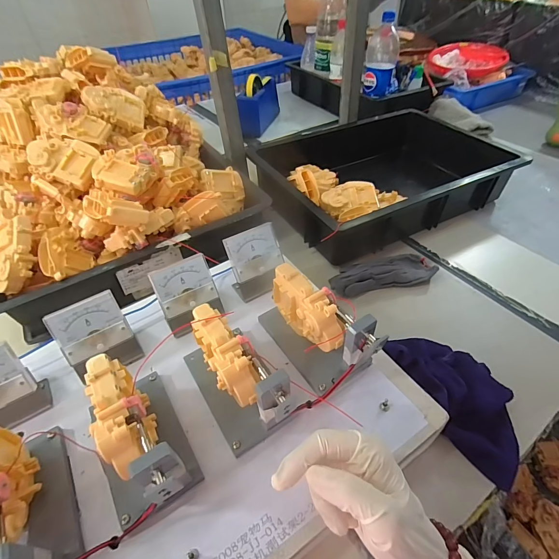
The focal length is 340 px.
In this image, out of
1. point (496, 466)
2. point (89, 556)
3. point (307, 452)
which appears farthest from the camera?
point (496, 466)

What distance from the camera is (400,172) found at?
2.542ft

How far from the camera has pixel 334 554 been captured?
0.985 feet

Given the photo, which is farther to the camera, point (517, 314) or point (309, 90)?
point (309, 90)

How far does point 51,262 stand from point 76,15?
2.158m

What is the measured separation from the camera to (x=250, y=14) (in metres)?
2.044

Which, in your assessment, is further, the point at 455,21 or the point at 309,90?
the point at 455,21

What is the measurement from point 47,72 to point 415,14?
53.39 inches

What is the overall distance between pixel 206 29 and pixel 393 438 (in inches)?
23.41

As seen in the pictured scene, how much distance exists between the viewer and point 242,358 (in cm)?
27.9

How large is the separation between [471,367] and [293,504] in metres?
0.248

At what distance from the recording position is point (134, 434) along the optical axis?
25.2 cm

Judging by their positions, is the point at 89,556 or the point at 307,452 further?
the point at 89,556

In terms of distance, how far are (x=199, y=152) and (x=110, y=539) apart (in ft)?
2.024

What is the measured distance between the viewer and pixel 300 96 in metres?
1.115

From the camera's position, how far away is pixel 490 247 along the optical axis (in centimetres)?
63.8

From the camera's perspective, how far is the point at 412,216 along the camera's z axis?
58.2 cm

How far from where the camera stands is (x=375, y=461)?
228mm

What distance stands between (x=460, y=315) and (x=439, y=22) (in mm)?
1291

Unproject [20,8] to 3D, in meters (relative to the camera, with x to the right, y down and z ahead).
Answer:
(-1.346, -1.406, 1.747)

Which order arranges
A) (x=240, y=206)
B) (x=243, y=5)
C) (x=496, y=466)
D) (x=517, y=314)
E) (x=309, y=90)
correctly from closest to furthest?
1. (x=496, y=466)
2. (x=517, y=314)
3. (x=240, y=206)
4. (x=309, y=90)
5. (x=243, y=5)

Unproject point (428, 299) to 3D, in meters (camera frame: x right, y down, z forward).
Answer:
(0.230, 0.030, 0.519)

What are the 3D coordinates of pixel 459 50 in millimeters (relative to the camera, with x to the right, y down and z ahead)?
(589, -747, 1100)
